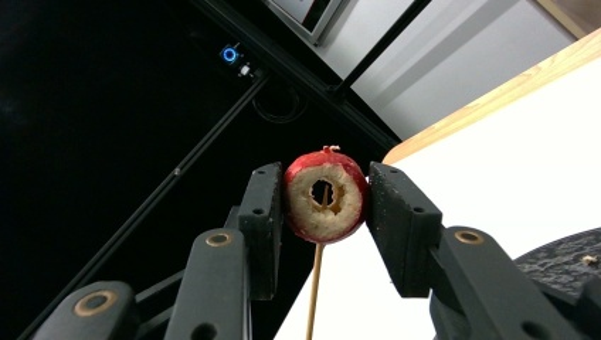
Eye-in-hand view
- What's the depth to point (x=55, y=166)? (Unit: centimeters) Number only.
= 108.0
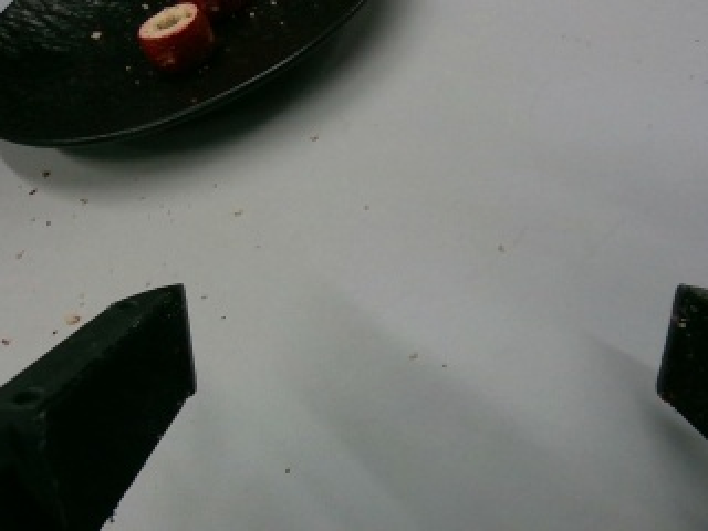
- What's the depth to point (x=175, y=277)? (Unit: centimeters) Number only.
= 15.5
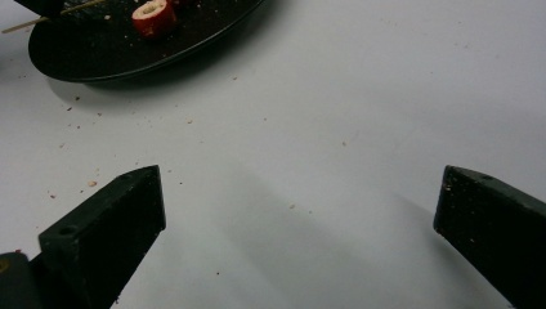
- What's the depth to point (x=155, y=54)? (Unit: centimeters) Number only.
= 17.7
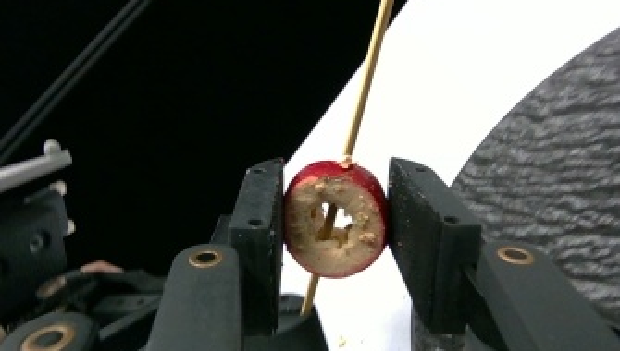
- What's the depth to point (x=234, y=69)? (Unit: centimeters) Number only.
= 126.3
